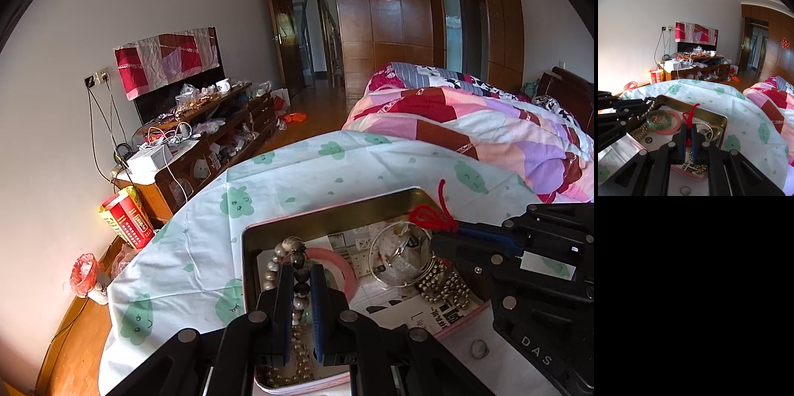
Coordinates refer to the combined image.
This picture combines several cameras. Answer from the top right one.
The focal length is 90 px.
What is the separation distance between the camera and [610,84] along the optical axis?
1000 millimetres

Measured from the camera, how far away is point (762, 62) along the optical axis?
3.126 metres

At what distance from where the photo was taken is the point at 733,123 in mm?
249

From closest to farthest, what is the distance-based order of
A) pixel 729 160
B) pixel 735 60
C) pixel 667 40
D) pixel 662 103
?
pixel 729 160 → pixel 662 103 → pixel 667 40 → pixel 735 60

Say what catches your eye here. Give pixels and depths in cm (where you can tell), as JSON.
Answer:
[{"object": "green jade bangle", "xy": [658, 120]}, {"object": "small ring", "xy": [685, 191]}, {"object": "pink-rimmed tin tray", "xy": [709, 112], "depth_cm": 22.0}, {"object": "dark beaded bracelet", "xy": [650, 108]}, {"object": "cluttered wooden cabinet", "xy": [697, 68], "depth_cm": 140.1}, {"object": "pink bangle", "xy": [675, 128]}]

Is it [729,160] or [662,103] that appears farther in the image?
[662,103]

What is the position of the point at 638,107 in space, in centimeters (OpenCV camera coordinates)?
(-9.1, 1.4, 12.6)

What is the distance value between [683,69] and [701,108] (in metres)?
1.067

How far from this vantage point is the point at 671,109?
0.268 meters

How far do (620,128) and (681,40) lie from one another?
1.500 m

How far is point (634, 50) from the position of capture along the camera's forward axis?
103.5 centimetres

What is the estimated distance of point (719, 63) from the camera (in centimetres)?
172.8

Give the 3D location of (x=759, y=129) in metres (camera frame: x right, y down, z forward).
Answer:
(0.200, 0.091, 0.222)

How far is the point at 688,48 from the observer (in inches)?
56.81

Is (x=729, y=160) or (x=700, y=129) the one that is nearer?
(x=729, y=160)

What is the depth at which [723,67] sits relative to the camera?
5.902ft

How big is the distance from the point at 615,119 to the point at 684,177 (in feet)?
0.499

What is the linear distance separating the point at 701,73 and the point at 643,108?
1556 millimetres
